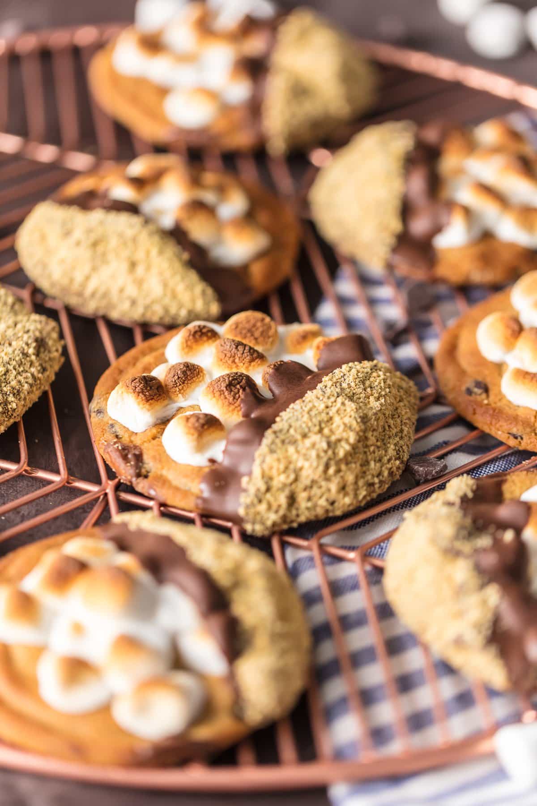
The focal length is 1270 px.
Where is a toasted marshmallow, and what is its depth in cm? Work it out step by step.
Pixel: (160, 706)
Edge pixels: (115, 721), (204, 690)
Size in pixels = √((204 - 115)² + (721 - 690)²) = 94 px
Actual size ≈ 2.1 cm
Depth = focal length × actual size / size in pixels = 1270 × 2.1 / 94 = 28.4 cm
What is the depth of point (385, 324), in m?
0.399
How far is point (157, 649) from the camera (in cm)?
28.7
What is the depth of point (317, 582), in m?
0.321
